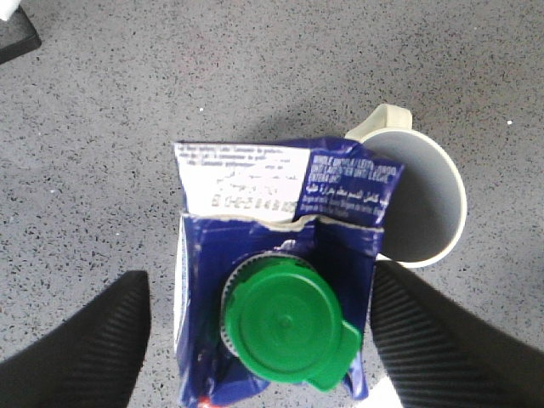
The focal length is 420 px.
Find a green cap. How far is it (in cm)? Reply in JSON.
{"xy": [287, 331], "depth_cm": 10.9}
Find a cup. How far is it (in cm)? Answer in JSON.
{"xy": [426, 216], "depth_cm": 27.8}
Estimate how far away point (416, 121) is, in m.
0.38
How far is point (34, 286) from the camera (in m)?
0.28
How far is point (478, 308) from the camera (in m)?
0.35
